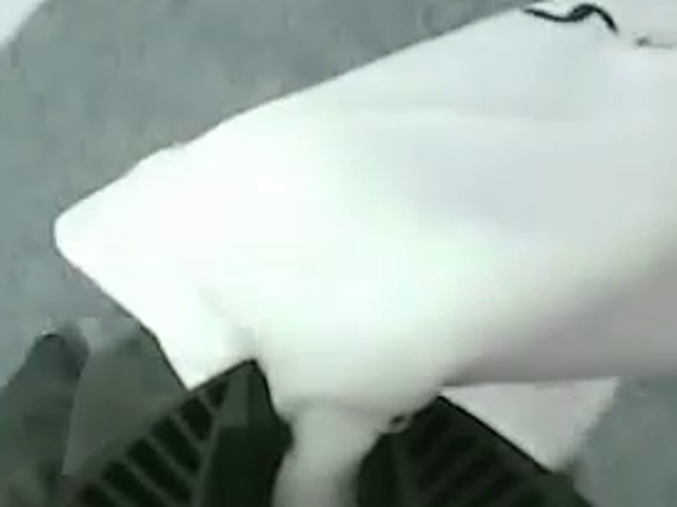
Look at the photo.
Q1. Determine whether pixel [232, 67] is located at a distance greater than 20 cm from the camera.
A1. Yes

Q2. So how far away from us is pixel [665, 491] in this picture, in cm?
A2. 32.0 cm

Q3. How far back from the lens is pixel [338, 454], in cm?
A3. 12.2 cm

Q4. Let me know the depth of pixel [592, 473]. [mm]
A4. 330 mm

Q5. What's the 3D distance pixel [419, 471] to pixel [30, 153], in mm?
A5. 387 mm

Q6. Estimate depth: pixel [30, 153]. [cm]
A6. 46.9 cm

